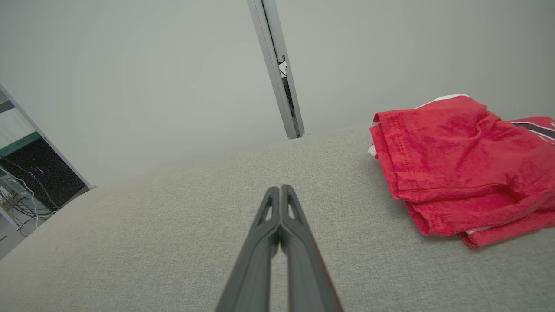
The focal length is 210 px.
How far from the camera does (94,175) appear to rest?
37.91 inches

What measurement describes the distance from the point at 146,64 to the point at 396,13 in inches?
29.89

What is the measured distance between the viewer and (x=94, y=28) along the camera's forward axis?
0.63 metres

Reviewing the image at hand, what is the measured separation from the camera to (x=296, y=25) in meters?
0.60

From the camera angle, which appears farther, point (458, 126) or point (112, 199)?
point (112, 199)

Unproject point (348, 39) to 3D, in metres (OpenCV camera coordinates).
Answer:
(0.206, -0.386, 0.606)

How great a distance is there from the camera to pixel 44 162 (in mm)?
1220

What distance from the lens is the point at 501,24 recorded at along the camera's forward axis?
53.8 centimetres

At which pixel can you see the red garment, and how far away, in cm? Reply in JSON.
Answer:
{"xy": [455, 160], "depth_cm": 20.4}

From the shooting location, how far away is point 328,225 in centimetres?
24.6

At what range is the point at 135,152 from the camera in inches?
34.35

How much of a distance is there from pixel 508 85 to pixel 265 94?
763mm

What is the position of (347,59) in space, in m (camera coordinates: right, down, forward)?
(0.210, -0.343, 0.634)

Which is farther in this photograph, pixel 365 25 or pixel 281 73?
pixel 281 73

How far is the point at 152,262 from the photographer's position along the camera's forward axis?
0.28 m

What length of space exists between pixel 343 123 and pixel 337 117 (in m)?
0.03

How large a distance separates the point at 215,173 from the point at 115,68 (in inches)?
23.71
